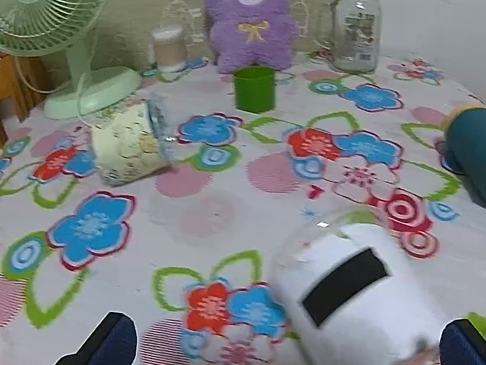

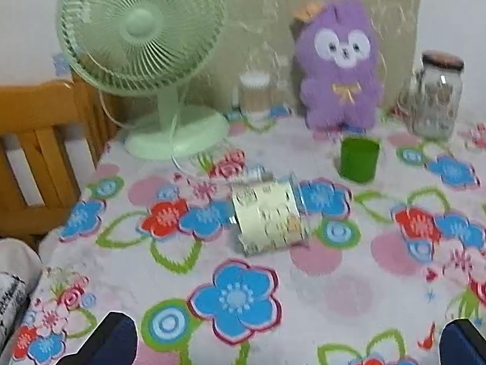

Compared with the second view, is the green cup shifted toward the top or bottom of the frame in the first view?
top

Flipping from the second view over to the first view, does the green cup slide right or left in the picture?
left

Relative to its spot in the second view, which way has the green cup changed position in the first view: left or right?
left

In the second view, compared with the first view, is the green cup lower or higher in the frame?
lower

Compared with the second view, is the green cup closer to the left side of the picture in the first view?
yes

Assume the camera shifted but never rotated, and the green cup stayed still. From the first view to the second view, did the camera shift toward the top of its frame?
yes

